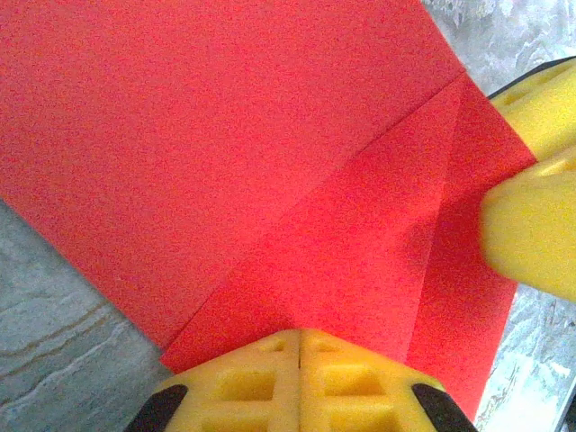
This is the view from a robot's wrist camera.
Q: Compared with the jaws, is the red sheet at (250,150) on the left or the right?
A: I'd say left.
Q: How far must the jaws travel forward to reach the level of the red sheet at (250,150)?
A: 0.4 in in the pointing direction.
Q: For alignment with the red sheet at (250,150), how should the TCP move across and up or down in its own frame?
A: It's 0.4 in left and 2.0 in up in the gripper's frame.
